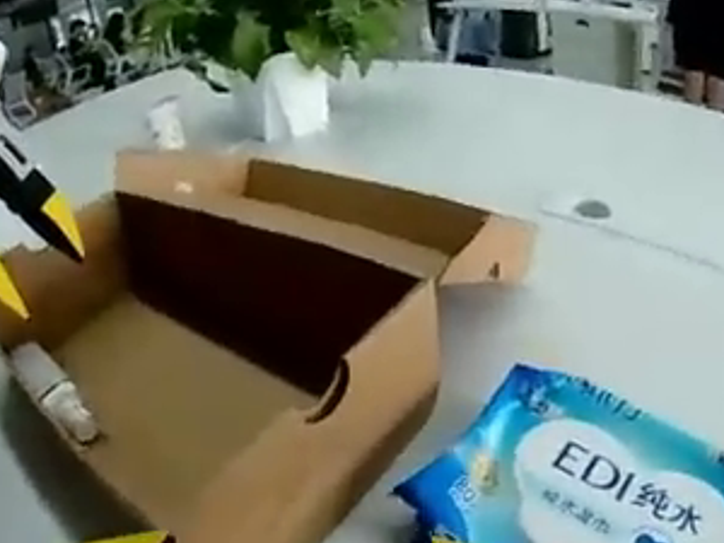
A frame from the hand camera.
dist the potted plant at <266, 20> to the box at <30, 257>? [mm] Return JSON.
Answer: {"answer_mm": 433}
quick q: the box at <30, 257> farther from cam than the cup at <165, 121>? Return JSON.
Answer: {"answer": false}
Compute the depth of the potted plant at <266, 20> in camera coordinates. [mm] Return JSON.
Answer: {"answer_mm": 596}
Depth estimate for pixel <85, 418>, please. [mm] Return JSON.
Answer: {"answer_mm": 260}
need distance pixel <242, 404> to the cup at <165, 121>
[mm] Return JSON.
Answer: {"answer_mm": 586}
Assess if pixel <384, 126> is at a larger distance from the camera than pixel <90, 83>. Return JSON.
Answer: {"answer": false}
Distance from camera to pixel <59, 119>: does it exceed 2600mm? Return JSON.
Answer: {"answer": false}
Tell me if pixel <54, 32> is farther away than pixel <242, 404>. Return JSON.
Answer: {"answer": true}
